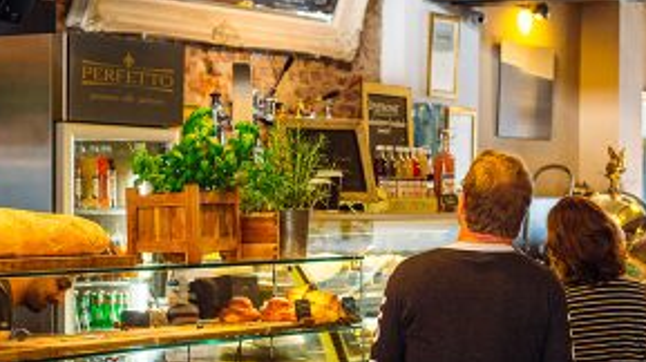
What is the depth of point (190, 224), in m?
4.797
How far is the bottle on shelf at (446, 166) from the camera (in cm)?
821.9
